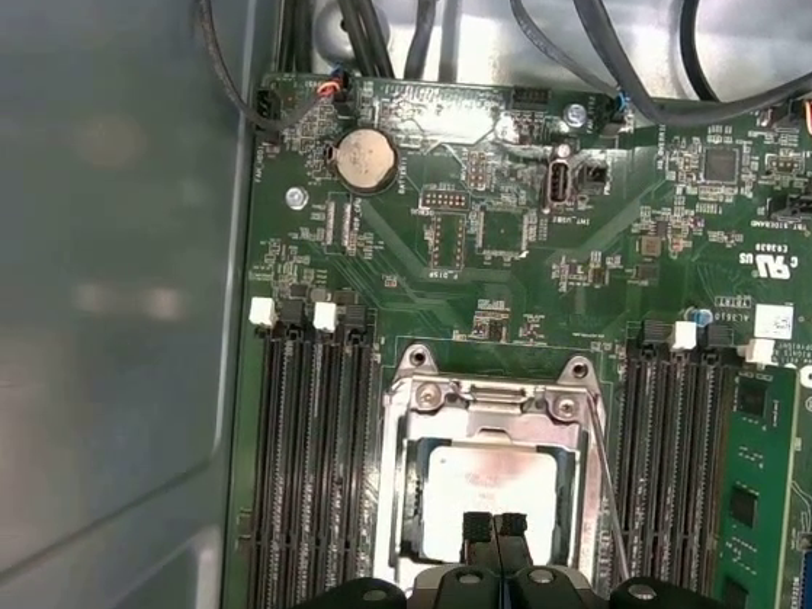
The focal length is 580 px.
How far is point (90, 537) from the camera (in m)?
0.130
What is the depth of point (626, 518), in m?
0.197
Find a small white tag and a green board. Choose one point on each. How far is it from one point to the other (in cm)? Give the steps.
Small white tag: pixel (773, 317), depth ≈ 19.8 cm
Green board: pixel (741, 221), depth ≈ 19.9 cm
Difference across the image ≈ 3.5 cm
Depth difference = 19.9 - 19.8 = 0.1 cm
Straight-line distance = √(difference across the image² + depth difference²) = √(3.5² + 0.1²) = 3.5 cm
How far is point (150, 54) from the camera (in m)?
0.136
